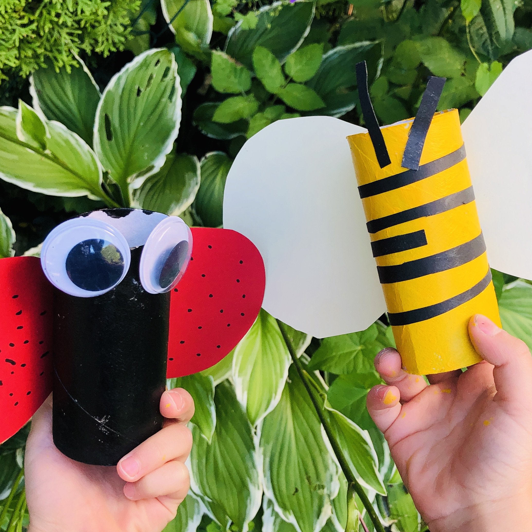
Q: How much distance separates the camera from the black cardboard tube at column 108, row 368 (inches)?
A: 11.7 inches
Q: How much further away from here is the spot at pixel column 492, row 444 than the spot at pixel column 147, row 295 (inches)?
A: 2.1 inches
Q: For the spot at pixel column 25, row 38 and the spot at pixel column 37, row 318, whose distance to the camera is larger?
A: The spot at pixel column 25, row 38
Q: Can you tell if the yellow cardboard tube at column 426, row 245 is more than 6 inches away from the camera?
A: Yes
